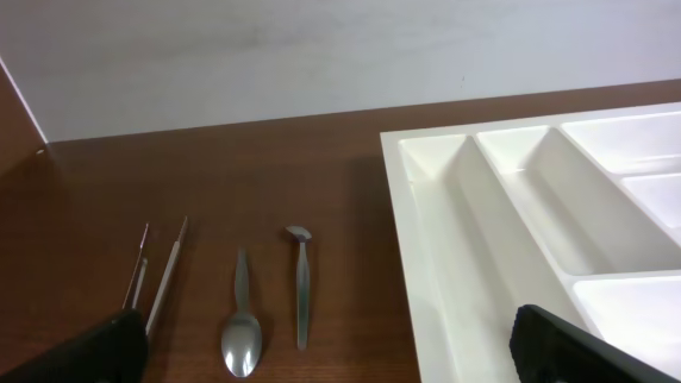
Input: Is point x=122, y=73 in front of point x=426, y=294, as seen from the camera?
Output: No.
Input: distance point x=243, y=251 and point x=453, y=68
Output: 41.3 cm.
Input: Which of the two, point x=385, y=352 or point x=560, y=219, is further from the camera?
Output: Point x=560, y=219.
